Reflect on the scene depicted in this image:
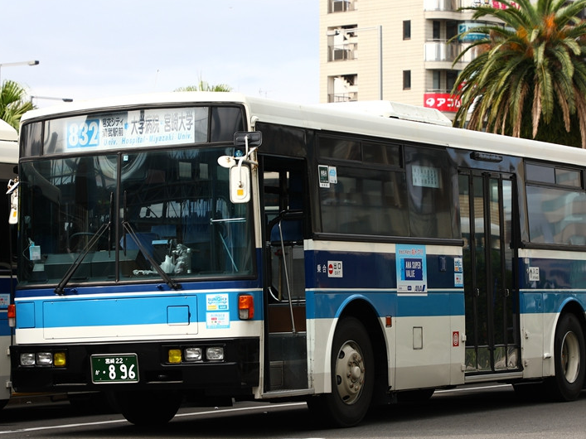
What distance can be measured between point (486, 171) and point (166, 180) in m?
5.22

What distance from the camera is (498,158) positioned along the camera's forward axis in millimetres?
17175

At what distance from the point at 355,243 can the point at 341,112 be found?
136 centimetres

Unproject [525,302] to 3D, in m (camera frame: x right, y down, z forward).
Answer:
(2.85, 1.02, 17.29)

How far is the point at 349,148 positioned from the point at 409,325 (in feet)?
6.81

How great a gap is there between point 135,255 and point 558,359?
7.06 m

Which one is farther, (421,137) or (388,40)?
(388,40)

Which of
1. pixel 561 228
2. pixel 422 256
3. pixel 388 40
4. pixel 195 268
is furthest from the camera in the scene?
pixel 388 40

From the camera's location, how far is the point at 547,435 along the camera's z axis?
1341cm

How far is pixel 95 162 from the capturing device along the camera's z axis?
13.4m

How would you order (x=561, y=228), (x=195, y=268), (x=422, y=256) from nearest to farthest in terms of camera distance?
(x=195, y=268) → (x=422, y=256) → (x=561, y=228)

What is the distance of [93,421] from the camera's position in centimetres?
1647

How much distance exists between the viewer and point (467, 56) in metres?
78.8

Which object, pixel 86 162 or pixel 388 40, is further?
pixel 388 40

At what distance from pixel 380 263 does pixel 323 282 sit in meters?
1.10

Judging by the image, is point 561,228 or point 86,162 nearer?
point 86,162

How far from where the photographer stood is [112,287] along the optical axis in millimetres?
13072

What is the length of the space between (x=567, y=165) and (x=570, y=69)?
70.2ft

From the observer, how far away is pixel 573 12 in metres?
41.4

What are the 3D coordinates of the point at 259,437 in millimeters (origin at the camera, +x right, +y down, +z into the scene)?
(-320, 2062, 13412)

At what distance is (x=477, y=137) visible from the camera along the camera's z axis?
55.1ft

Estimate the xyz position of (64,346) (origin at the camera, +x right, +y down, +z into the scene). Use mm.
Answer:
(-2133, 1187, 13315)

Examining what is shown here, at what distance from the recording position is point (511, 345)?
17.0 m
